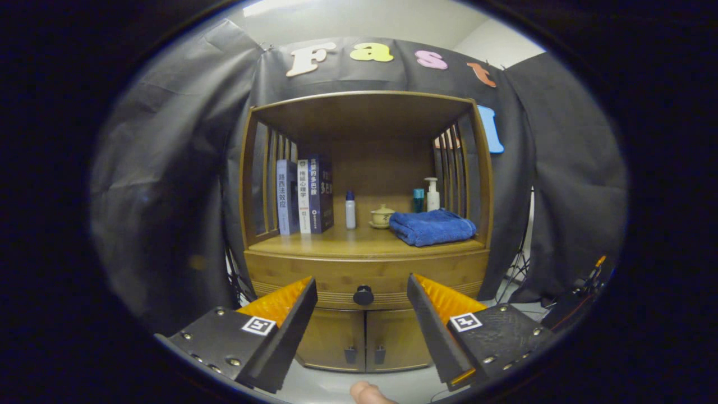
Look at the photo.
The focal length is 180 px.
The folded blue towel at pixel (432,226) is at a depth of 359 millimetres.
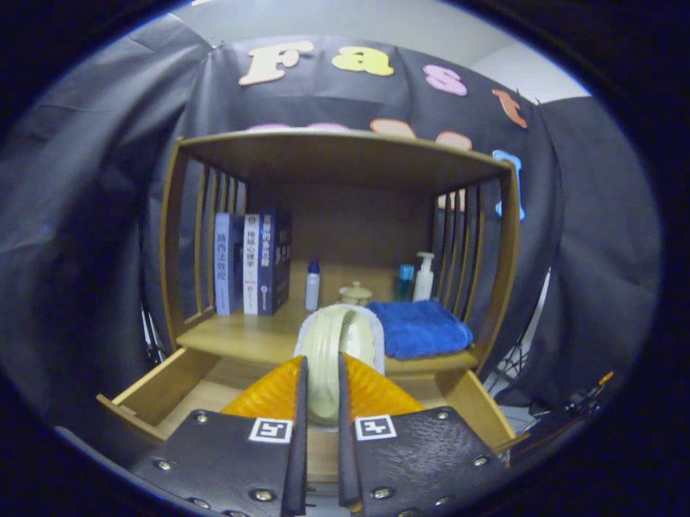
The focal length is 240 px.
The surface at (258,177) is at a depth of 524 millimetres.
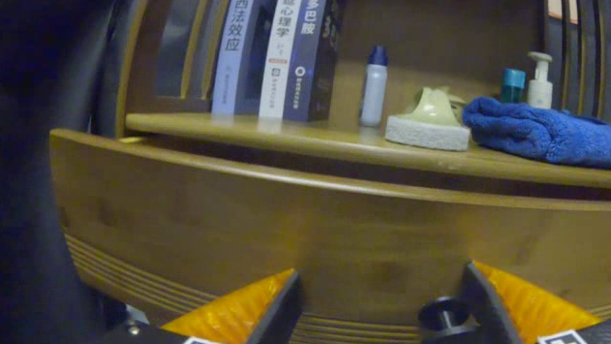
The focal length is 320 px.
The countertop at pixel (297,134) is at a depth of 247 millimetres.
